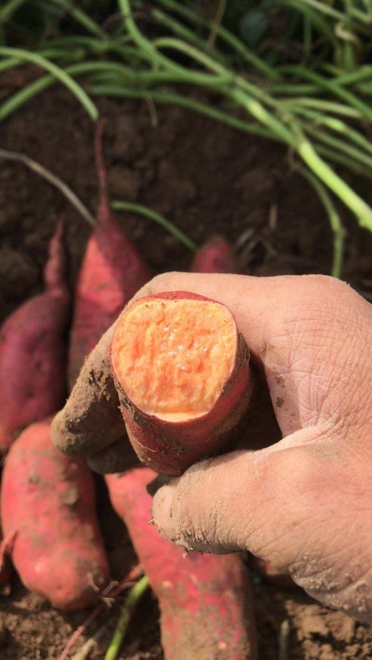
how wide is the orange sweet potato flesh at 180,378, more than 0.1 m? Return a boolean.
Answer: false
